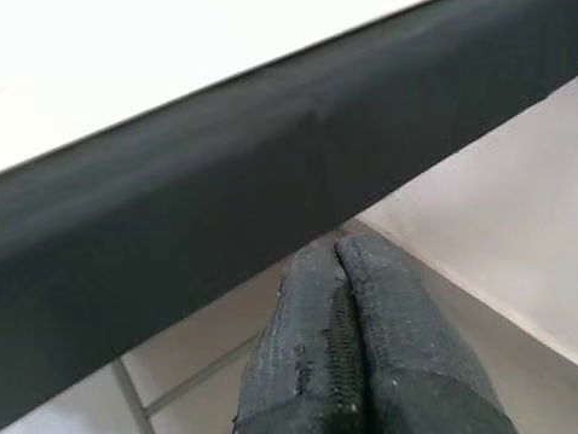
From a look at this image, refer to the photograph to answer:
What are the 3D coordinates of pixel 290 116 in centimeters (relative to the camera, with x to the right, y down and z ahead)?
(0.1, -6.0, 29.4)

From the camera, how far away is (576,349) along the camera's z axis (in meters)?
0.830

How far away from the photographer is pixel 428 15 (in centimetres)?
35.3

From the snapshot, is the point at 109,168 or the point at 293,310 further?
the point at 109,168

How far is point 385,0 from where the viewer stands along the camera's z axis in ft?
1.126

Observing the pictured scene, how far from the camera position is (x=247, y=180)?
0.293 metres

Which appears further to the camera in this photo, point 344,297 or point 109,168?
point 109,168

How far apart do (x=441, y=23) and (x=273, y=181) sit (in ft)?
0.564

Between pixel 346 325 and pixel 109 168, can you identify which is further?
pixel 109 168

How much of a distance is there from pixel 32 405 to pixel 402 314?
29.5cm

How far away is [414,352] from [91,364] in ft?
0.916

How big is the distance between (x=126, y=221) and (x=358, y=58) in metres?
0.177

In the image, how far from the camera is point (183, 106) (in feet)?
0.971

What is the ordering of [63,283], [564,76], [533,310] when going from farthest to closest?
[533,310] → [564,76] → [63,283]

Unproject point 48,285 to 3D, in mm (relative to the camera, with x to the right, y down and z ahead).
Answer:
(-126, 36, 264)

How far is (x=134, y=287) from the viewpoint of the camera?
28.7cm

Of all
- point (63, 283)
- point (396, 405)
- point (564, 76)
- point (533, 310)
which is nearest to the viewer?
point (396, 405)

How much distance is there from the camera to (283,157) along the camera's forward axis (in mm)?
299

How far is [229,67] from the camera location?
12.00 inches

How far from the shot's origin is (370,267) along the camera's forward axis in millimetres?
77

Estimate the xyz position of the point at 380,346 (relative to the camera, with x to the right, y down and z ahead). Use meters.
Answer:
(0.012, 0.017, 0.063)

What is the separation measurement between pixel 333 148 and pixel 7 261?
0.191 metres

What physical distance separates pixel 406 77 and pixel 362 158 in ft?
0.201
